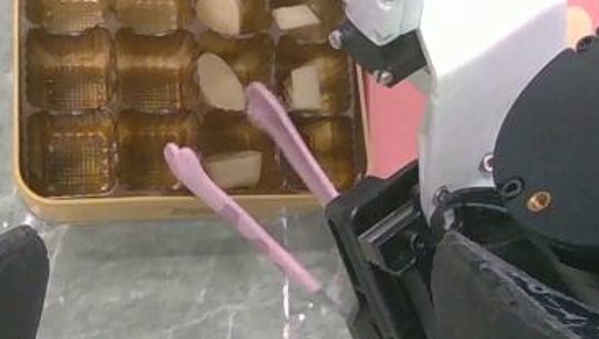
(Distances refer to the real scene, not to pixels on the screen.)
distance between the point at (107, 99) and the point at (521, 20) = 24.7cm.
Distance (the point at (121, 48), the point at (285, 221)) = 13.6cm.
the point at (25, 81) depth estimate = 33.6cm.
camera-nearest of the point at (120, 167) and the point at (521, 20) = The point at (521, 20).
the point at (285, 221) distance to camera = 41.8cm.
